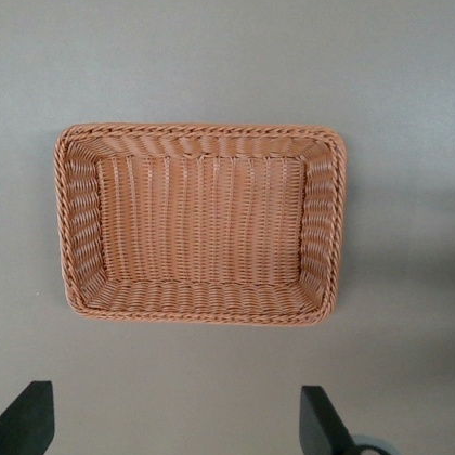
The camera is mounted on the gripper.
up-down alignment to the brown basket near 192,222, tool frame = Up: 63 mm.
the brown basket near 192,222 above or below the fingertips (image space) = Above.
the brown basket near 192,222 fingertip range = 420 mm.
